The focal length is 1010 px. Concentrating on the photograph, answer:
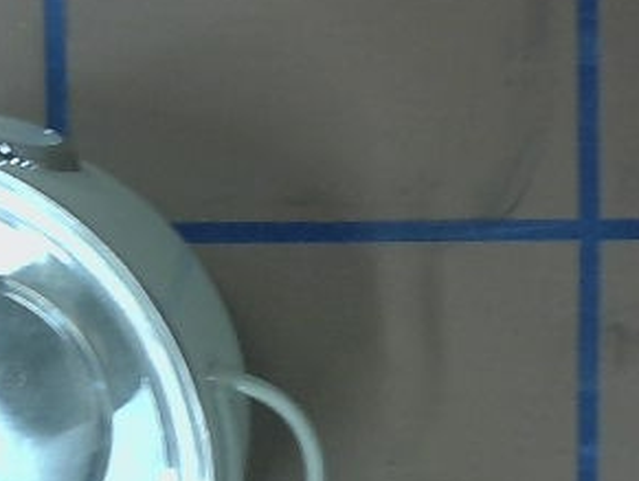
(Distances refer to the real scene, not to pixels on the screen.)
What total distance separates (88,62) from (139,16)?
3.2 cm

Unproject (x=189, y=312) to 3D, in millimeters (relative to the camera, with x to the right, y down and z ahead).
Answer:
(-49, 27, 381)

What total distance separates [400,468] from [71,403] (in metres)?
0.160

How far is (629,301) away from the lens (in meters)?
0.476

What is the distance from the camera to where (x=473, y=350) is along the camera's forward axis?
477 mm

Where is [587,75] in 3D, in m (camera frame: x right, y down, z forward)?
(0.123, -0.076, 0.470)

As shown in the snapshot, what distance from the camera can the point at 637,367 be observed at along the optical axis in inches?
18.82

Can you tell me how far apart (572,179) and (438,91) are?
0.074m

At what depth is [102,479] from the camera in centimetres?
40.9

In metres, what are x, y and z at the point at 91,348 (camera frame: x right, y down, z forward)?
(-0.092, 0.043, 0.407)

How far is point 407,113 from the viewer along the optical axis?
47.0 cm

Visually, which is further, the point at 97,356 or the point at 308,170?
the point at 308,170

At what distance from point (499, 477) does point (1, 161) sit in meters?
0.274

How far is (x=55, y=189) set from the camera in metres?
0.350

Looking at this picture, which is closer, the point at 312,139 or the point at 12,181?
the point at 12,181

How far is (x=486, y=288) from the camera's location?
47.5 cm

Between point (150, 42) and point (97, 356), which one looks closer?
point (97, 356)

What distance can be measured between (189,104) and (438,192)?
12.2 centimetres

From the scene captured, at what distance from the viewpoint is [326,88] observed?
1.539 feet

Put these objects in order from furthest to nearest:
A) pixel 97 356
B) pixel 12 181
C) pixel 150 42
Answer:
1. pixel 150 42
2. pixel 97 356
3. pixel 12 181

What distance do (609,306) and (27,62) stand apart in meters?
0.293

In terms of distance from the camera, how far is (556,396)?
0.479 metres

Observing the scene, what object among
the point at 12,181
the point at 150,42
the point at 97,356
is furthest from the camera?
the point at 150,42
